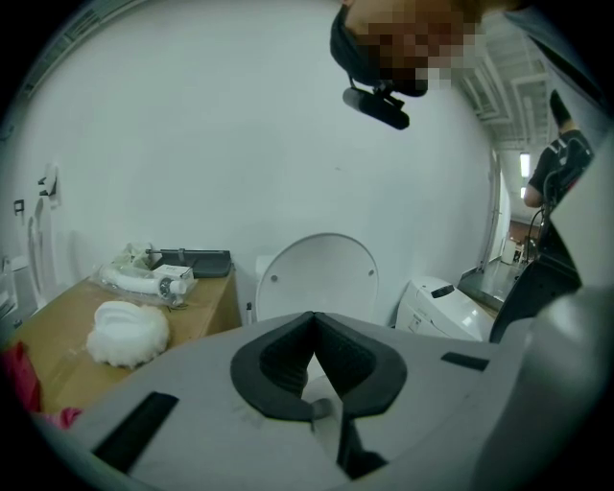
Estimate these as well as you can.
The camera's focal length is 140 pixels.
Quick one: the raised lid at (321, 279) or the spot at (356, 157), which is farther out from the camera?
Farther: the spot at (356, 157)

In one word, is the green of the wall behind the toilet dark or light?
White

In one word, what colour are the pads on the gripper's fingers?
Black

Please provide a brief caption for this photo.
Gripper facing a toilet with its lid raised

